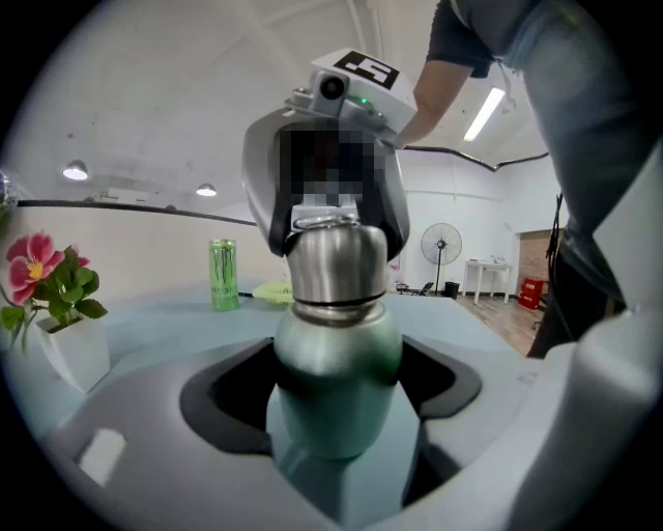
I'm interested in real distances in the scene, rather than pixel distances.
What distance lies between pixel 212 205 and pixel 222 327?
250.49 inches

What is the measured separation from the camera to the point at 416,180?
2.791 metres

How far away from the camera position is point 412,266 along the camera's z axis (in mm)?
3026

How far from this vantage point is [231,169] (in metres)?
4.033

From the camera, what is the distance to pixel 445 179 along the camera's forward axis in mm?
2586

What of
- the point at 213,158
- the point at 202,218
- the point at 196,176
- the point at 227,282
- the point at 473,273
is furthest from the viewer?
the point at 196,176

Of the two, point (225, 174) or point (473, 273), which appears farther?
point (225, 174)

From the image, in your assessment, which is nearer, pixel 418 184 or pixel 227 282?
pixel 227 282

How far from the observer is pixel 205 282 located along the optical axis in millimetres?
489

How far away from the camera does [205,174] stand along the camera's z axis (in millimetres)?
3910

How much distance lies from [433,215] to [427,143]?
1.640 m

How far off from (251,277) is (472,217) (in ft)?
12.796

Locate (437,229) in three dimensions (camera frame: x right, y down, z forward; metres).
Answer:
(2.087, -0.667, 2.686)

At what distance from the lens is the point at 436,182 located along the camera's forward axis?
8.729ft

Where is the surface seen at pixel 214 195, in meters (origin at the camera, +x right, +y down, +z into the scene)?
(-4.076, -2.390, 4.465)

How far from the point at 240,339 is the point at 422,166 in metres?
3.895

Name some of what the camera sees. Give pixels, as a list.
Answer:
- green travel cup (337,357)

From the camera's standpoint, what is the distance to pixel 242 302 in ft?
1.081
